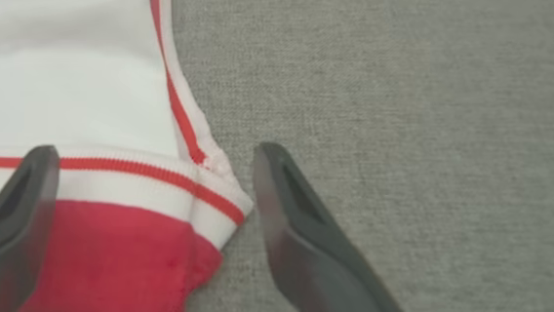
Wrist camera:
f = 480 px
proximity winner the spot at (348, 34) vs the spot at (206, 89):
The spot at (206, 89)
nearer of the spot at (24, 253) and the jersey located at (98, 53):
The spot at (24, 253)
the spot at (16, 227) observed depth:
7.3 centimeters
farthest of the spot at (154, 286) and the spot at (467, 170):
The spot at (467, 170)
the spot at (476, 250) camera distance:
13.4 centimeters
